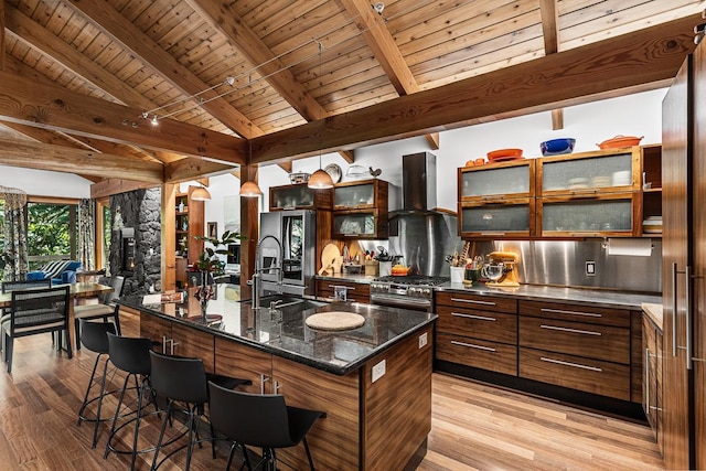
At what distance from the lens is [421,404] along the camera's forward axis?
7.02 feet

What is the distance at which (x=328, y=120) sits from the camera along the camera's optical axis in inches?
149

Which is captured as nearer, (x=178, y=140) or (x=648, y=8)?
(x=648, y=8)

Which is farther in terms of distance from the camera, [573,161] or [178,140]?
[178,140]

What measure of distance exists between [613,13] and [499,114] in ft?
2.97

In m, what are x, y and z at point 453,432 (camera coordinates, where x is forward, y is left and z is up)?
(2.47, -0.73, -1.44)

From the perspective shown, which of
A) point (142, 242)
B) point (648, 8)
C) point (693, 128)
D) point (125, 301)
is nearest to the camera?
point (693, 128)

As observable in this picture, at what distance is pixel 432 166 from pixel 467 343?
2052mm

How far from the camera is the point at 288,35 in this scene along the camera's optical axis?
3141mm

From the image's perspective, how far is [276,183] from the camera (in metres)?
6.09

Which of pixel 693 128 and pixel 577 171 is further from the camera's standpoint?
pixel 577 171

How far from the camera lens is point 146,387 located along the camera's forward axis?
7.74 ft

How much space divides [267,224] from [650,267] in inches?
174

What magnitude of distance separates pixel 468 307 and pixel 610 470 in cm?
152

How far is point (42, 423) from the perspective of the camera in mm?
2584

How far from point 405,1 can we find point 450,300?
2.65 m

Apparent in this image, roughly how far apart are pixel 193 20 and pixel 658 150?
14.1 feet

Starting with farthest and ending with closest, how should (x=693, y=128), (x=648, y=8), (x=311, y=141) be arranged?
(x=311, y=141)
(x=648, y=8)
(x=693, y=128)

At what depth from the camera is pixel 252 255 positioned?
482cm

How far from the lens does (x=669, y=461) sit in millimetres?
1760

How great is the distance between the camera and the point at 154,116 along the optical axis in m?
3.65

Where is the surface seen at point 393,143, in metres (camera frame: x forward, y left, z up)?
(4.70, -0.56, 1.27)

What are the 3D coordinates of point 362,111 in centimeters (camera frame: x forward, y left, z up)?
(352, -10, 128)
